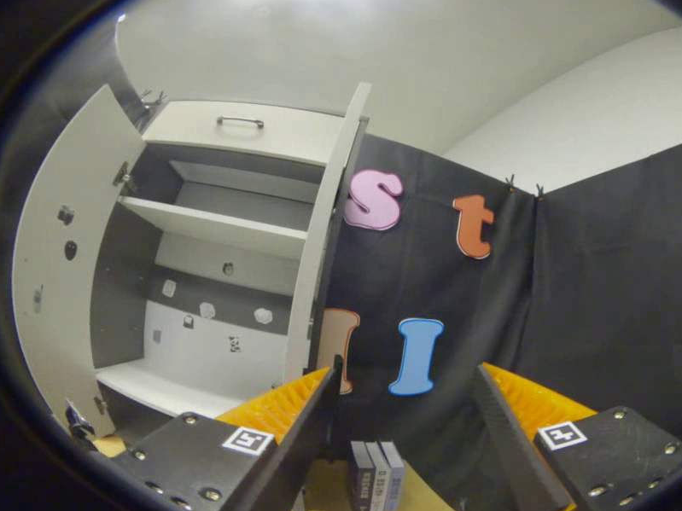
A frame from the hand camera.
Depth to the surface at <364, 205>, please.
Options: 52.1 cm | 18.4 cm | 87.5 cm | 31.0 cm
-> 87.5 cm
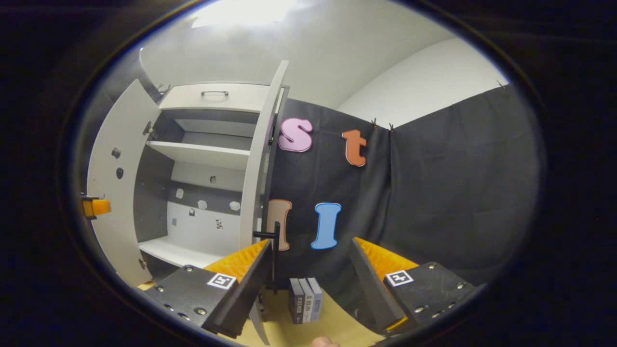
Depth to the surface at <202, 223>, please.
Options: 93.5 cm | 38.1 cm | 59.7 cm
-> 59.7 cm
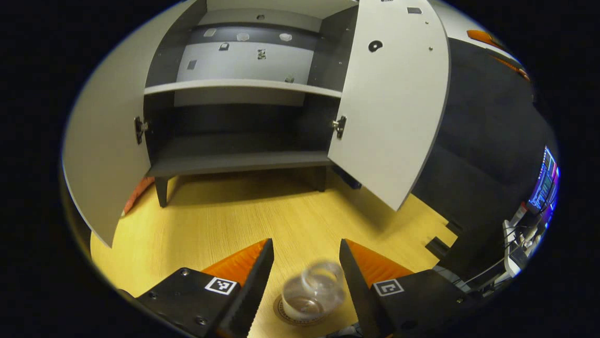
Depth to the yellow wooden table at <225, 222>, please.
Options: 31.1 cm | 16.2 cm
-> 31.1 cm
